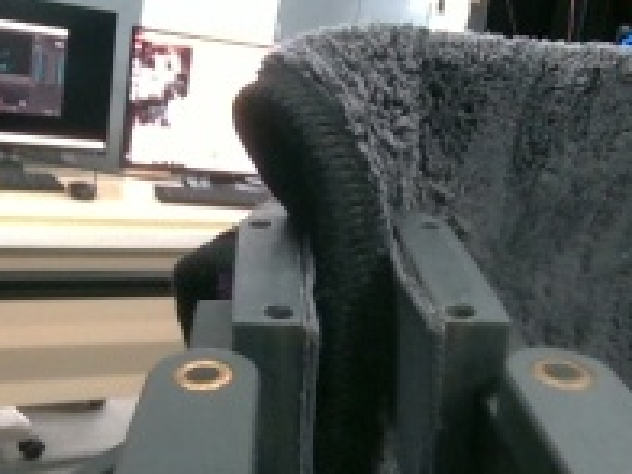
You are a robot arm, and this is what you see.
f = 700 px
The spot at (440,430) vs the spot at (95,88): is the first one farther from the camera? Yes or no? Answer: No.
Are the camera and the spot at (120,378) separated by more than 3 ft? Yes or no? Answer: Yes.
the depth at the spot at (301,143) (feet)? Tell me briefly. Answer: Approximately 0.3 ft.
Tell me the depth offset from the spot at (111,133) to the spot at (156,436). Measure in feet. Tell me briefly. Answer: My estimate is -5.6 ft.
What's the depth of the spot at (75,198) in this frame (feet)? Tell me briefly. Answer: I'd say 5.0 ft.
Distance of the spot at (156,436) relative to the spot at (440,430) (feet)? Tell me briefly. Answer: It comes to 0.1 ft.
